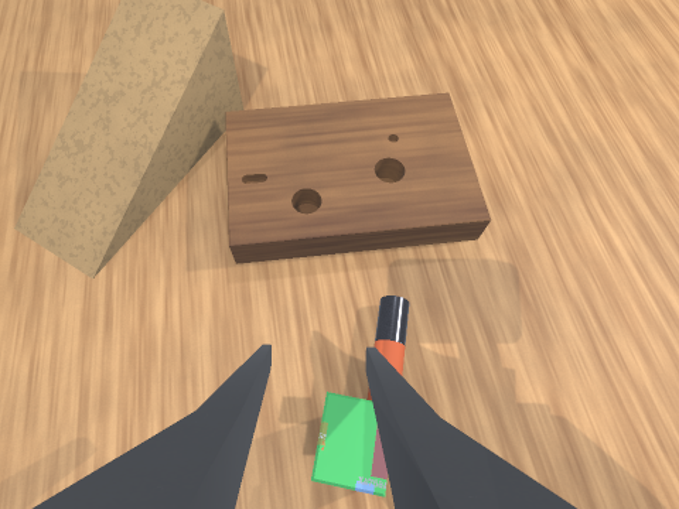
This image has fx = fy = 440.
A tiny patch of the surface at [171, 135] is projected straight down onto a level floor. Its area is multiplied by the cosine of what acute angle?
89 degrees.

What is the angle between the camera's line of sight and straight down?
26 degrees.

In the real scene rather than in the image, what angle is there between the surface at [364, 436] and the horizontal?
0 degrees.

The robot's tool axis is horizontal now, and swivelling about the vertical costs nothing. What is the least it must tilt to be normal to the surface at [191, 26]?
63 degrees.

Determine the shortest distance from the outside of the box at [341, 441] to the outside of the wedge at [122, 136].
5 in.

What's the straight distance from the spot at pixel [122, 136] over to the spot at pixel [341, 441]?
7 in.

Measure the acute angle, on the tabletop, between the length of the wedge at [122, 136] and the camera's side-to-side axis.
60 degrees.

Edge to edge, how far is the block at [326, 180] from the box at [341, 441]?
3 in.

